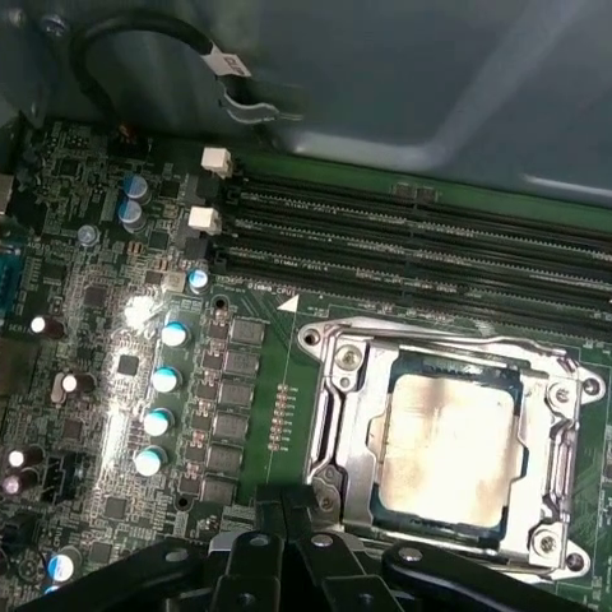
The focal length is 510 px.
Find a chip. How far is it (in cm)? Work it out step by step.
Location: (246, 332)
Opposite edges: (231, 329), (263, 334)
Size in pixels = sqrt((263 - 231)**2 + (334 - 329)**2) = 32 px
Real size ~ 1.1 cm
Depth = focal length * real size / size in pixels = 510 * 1.1 / 32 = 17.5 cm
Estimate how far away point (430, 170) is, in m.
0.177
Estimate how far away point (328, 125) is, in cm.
16.9
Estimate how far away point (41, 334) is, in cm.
16.7
